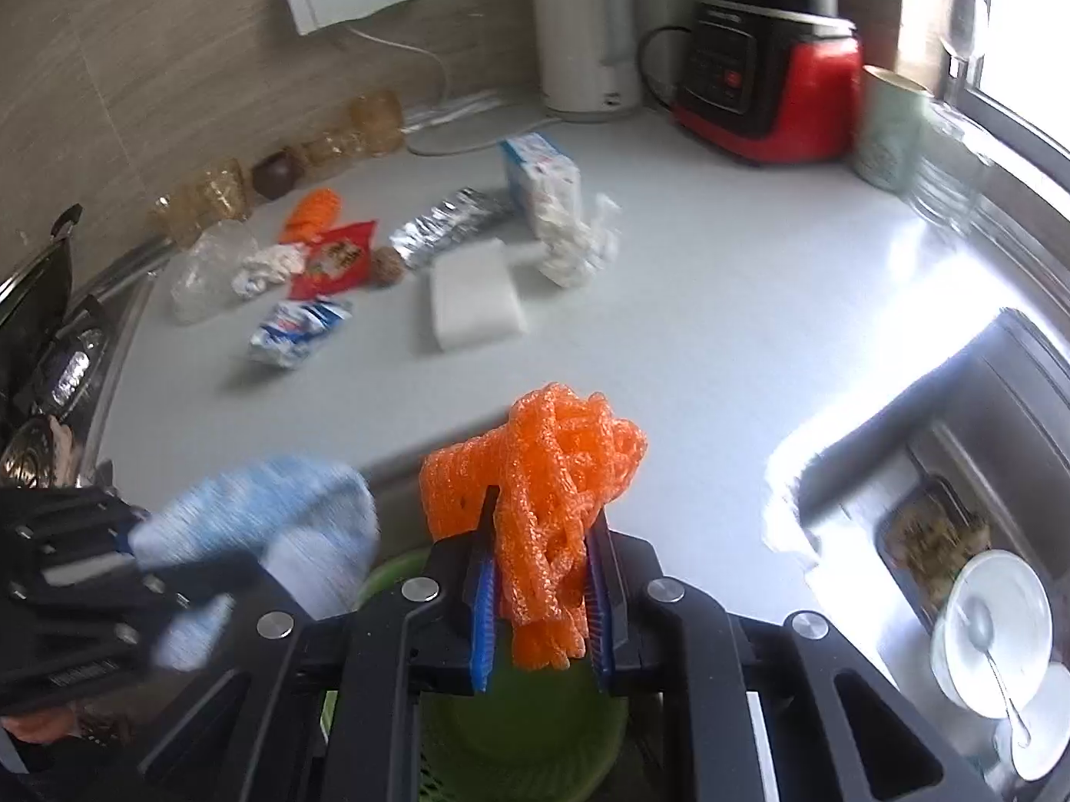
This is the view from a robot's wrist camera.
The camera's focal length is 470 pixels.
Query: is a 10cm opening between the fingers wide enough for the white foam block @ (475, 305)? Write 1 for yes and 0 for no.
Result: 1
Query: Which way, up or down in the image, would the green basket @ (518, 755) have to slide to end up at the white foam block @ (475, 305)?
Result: up
